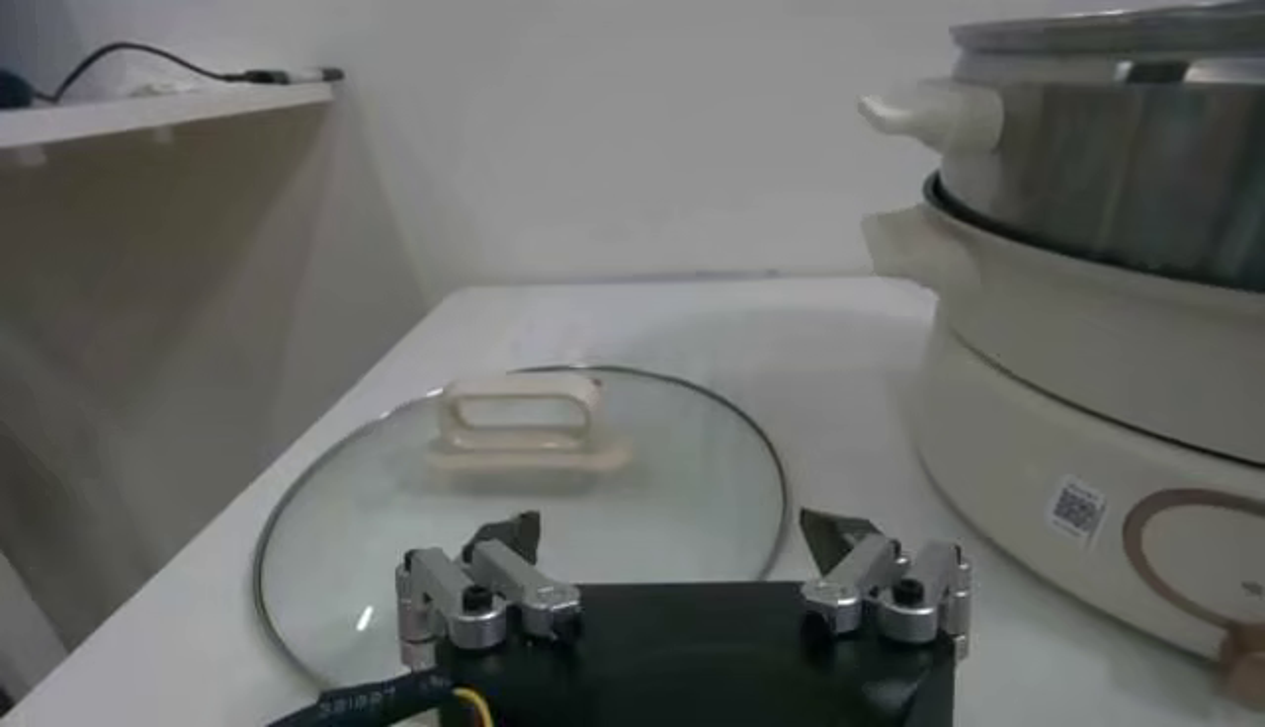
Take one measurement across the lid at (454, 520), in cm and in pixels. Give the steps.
Actual size ≈ 29.0 cm
Opposite edges: (254, 575), (765, 437)
Size in the image = √((765 - 254)² + (575 - 437)²) = 529 px
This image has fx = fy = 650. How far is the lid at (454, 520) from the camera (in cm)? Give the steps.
Depth = focal length · actual size / size in the image = 650 · 29.0 / 529 = 35.6 cm
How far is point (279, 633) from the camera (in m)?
0.291
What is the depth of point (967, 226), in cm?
26.1
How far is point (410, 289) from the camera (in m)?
0.714
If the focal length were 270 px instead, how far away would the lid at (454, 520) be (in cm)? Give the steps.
Depth = focal length · actual size / size in the image = 270 · 29.0 / 529 = 14.8 cm
